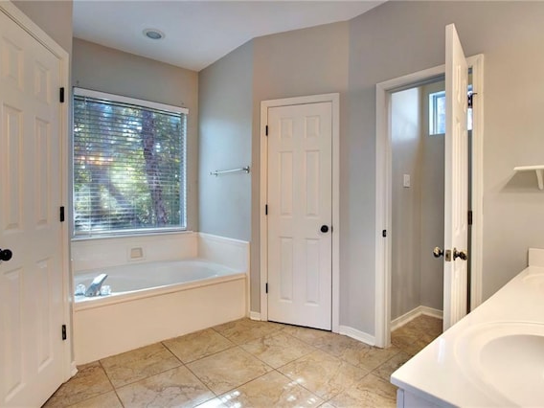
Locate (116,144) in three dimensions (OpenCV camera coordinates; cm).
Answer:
(-157, -61, 325)

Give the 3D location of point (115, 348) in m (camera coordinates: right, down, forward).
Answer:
(-1.12, 1.03, 2.30)

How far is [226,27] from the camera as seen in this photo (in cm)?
275

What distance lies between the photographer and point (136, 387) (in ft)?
6.23

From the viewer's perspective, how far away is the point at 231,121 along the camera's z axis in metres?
3.24

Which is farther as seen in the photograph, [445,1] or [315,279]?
[315,279]

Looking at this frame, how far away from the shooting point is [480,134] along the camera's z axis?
1.73 meters

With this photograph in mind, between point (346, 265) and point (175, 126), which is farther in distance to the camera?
point (175, 126)

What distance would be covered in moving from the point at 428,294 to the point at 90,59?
399 centimetres

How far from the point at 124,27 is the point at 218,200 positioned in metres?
1.78

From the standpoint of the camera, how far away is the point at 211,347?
240 cm

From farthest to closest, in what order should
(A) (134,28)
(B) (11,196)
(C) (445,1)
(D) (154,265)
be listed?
(D) (154,265), (A) (134,28), (C) (445,1), (B) (11,196)

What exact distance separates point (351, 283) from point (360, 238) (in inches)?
14.7

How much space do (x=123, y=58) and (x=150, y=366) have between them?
2901 millimetres

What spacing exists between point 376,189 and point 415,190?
0.87m

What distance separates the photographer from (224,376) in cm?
199

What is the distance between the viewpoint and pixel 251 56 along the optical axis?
9.71ft

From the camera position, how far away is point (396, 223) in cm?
275

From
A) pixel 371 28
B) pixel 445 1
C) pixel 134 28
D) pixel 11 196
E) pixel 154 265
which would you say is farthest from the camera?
pixel 154 265

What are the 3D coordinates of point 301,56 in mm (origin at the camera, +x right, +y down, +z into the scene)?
(257, -1284, 2717)

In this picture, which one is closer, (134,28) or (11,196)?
(11,196)

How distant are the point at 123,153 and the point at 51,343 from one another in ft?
6.46

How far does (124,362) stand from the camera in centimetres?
219
